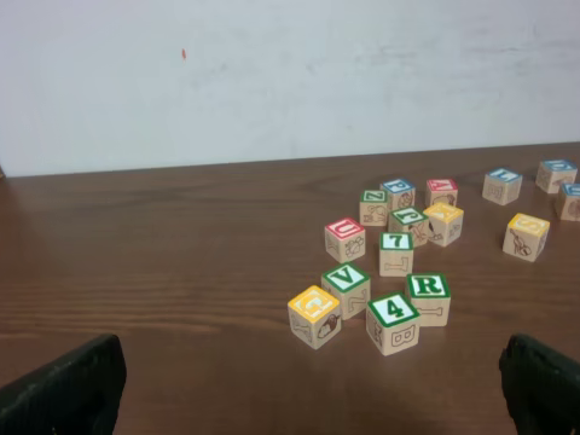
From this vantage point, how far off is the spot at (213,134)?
61.3 cm
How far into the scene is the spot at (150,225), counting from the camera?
48.8 cm
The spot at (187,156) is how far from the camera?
63.4 cm
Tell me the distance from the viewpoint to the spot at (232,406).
26.6 cm
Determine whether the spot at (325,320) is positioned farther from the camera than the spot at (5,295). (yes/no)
no
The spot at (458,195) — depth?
47.4 cm
